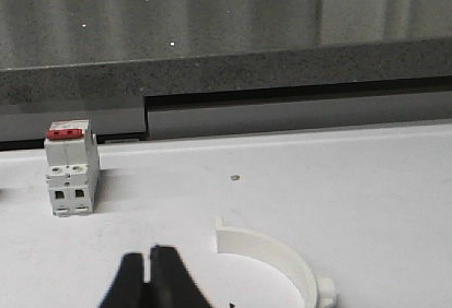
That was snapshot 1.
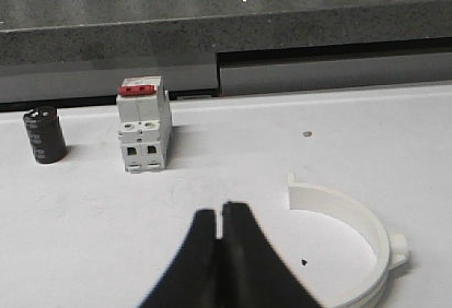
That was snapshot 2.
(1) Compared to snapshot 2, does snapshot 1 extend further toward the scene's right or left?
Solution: right
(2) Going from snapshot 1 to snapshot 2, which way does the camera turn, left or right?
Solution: left
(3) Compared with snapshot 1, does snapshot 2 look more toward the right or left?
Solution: left
